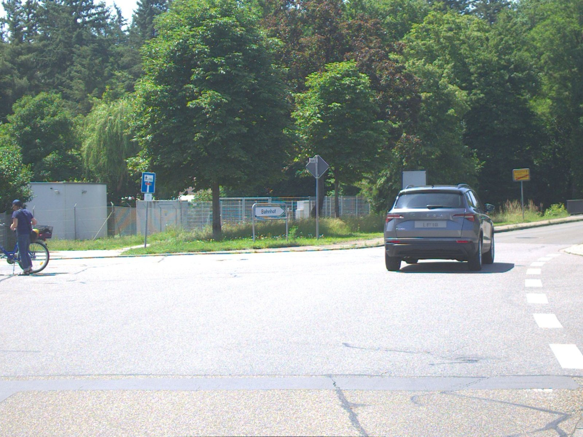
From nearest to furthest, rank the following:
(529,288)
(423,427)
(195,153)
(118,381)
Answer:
1. (423,427)
2. (118,381)
3. (529,288)
4. (195,153)

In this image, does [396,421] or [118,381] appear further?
[118,381]

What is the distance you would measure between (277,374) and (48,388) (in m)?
1.95

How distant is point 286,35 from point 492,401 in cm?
4687

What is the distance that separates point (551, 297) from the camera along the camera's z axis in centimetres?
1743

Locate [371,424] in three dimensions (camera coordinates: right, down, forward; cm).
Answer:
(54, 138, 840)

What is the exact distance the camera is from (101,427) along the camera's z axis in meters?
8.32

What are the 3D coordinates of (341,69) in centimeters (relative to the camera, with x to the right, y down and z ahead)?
(205, -606, 5115)

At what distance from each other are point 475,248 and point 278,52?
25.4 metres

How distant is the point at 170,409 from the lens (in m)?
8.97

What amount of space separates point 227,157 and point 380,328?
32461mm

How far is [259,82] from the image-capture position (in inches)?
1770

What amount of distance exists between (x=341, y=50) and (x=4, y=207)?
18.2 m

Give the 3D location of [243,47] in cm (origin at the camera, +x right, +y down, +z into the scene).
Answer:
(-175, -625, 4594)

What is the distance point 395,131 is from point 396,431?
43.2 meters

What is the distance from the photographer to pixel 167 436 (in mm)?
7932

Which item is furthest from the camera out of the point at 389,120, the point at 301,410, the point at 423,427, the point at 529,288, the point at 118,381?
the point at 389,120

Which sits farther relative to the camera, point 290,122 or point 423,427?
point 290,122

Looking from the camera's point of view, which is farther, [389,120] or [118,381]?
[389,120]

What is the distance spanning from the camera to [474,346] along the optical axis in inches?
477

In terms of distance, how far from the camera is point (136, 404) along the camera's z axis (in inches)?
362

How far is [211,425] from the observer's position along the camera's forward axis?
327 inches

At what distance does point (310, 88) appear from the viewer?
2257 inches
